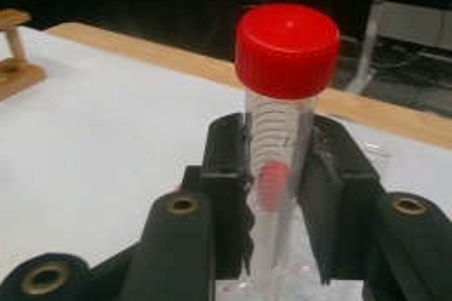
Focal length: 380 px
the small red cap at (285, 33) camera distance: 60 mm.
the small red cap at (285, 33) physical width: 16 mm.
